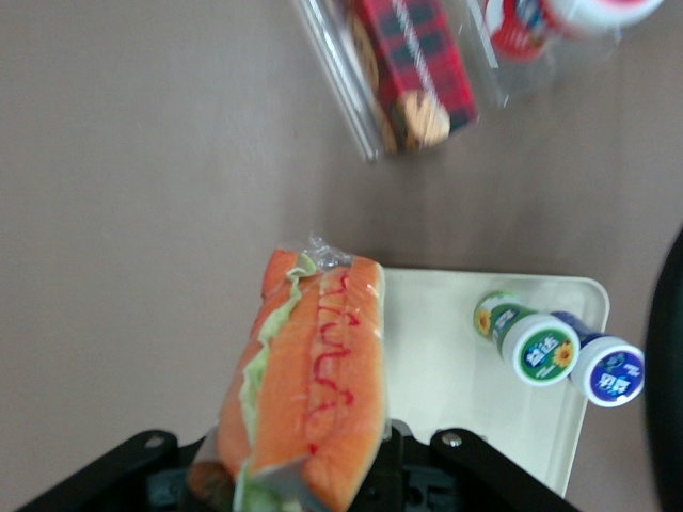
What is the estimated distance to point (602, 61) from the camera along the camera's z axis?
34.6cm

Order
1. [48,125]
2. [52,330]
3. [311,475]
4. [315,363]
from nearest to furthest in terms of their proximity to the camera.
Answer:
1. [311,475]
2. [315,363]
3. [48,125]
4. [52,330]

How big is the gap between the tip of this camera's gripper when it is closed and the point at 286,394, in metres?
0.061

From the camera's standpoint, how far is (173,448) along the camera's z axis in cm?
10.4

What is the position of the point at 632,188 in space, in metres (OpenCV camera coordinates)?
(0.264, -0.063, 0.376)

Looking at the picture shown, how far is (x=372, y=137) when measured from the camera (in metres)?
0.341

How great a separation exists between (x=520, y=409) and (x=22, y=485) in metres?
0.494

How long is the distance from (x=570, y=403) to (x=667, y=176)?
9.48 inches

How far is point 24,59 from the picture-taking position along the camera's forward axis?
12.07 inches

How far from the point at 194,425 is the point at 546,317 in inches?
13.02

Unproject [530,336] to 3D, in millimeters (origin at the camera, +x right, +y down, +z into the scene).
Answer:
(139, 60, 307)

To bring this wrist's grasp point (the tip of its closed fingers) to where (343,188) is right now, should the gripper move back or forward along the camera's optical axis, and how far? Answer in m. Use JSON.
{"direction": "forward", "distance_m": 0.197}

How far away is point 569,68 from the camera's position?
0.345 meters

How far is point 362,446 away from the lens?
0.286 ft

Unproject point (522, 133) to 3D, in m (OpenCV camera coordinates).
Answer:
(0.153, -0.107, 0.355)

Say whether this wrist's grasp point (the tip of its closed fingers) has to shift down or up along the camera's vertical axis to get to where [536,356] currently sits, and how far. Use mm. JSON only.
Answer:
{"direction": "down", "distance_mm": 23}

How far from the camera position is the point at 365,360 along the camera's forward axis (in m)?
0.110

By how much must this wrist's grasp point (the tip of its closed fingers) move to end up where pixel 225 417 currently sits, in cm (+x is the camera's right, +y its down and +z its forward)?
(-2.0, -1.4, -5.4)

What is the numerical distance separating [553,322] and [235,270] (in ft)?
0.857

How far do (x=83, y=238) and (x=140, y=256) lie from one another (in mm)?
47

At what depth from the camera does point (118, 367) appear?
372 millimetres

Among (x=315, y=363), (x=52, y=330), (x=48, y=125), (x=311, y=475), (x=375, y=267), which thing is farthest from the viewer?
(x=52, y=330)

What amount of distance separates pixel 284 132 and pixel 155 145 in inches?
4.10

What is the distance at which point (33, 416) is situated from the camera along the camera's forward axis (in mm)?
375

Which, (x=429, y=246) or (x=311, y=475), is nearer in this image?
(x=311, y=475)

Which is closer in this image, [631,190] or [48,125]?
[48,125]

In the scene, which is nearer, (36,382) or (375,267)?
(375,267)
